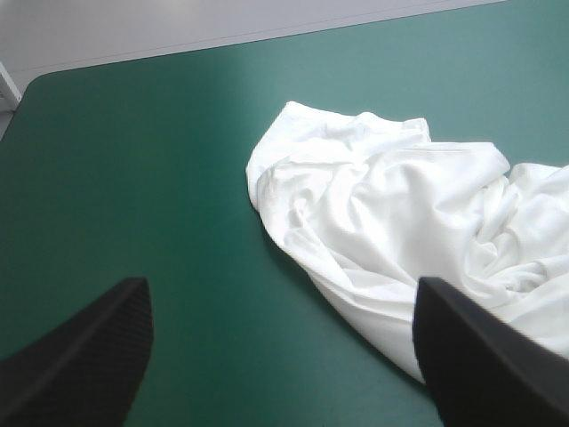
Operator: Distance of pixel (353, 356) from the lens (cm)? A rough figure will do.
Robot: 35 centimeters
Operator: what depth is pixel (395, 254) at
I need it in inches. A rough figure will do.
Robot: 16 inches
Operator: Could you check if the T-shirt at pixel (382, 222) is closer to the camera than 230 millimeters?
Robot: no
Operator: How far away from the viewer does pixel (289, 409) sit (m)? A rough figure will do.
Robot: 0.32 meters
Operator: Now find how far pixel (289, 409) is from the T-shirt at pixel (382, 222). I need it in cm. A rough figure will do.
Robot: 19 centimeters
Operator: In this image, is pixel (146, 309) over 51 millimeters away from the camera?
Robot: yes
